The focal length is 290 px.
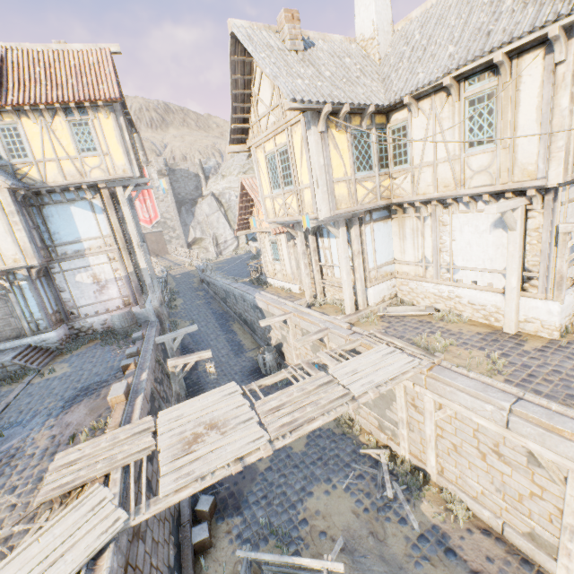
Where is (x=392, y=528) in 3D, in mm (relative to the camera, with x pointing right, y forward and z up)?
(2555, 6957, -5859)

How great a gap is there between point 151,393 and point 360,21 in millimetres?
15178

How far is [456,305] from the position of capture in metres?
9.70

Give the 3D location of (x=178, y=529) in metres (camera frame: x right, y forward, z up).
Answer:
(-2.75, 7.30, -6.17)

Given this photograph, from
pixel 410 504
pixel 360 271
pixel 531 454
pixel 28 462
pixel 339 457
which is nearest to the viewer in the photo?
pixel 531 454

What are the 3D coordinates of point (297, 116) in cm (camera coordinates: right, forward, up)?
(30, 845, 503)

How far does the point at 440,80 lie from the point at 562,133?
3134mm

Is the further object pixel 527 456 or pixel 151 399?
pixel 151 399

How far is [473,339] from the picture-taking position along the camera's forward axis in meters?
8.25

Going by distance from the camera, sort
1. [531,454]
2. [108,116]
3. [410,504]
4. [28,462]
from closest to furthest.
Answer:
1. [531,454]
2. [28,462]
3. [410,504]
4. [108,116]

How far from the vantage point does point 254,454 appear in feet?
18.1

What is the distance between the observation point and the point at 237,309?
1941 centimetres

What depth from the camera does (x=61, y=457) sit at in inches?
243

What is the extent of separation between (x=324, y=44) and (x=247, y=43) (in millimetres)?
3242

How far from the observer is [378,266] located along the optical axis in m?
11.2

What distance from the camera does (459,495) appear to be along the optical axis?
7188 mm

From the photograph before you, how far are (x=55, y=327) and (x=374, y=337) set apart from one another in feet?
45.1

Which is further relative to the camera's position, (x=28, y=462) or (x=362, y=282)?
(x=362, y=282)

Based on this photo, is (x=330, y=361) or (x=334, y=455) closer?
(x=330, y=361)

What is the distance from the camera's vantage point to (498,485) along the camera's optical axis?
20.7 ft

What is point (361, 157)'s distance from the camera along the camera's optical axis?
9.24 m

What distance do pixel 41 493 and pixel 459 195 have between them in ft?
39.2

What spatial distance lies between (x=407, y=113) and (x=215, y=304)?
58.5 feet
